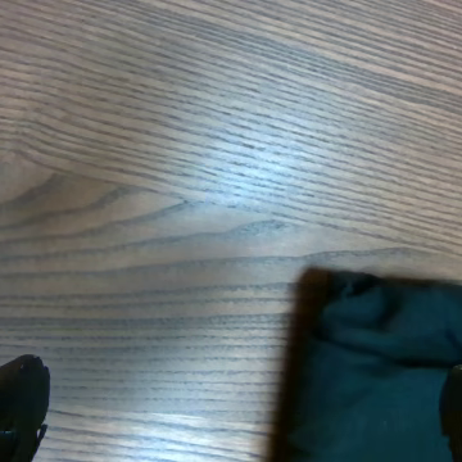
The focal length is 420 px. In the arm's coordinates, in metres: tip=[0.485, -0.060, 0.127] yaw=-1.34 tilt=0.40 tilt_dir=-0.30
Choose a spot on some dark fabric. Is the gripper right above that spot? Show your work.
Dark fabric: pixel (398, 329)
Going straight down, the gripper lands at: (194, 267)
Gap right in the image: about 0.109 m
Gap up in the image: about -0.034 m
Image right, in the arm's axes = (cos(yaw), sin(yaw)) = (cos(-1.34), sin(-1.34)) = (0.229, -0.973)
Image up, in the arm's axes = (-sin(yaw), cos(yaw)) = (0.973, 0.229)
Move = gap right * image right + gap up * image up = 0.109 * (0.229, -0.973) + (-0.034) * (0.973, 0.229) = (-0.008, -0.114) m
Goal = tip + move = (0.485, -0.060) + (-0.008, -0.114) = (0.477, -0.174) m
Length of the move = sqrt((-0.008)^2 + (-0.114)^2) = 0.114 m
Lined up (within 0.02 m)? 0.114 >= 0.02, so no
